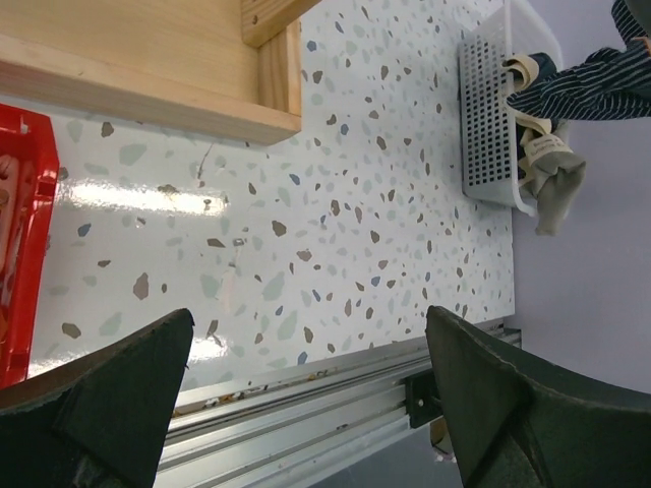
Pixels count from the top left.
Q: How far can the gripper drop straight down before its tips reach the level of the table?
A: 21.8 cm
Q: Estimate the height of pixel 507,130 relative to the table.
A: 9.5 cm
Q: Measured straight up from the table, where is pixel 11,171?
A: 1.7 cm
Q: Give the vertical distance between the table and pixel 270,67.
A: 2.7 cm
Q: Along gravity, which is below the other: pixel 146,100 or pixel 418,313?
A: Pixel 418,313
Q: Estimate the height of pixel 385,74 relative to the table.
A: 0.0 cm
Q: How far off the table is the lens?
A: 33.1 cm
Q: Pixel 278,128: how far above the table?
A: 5.1 cm
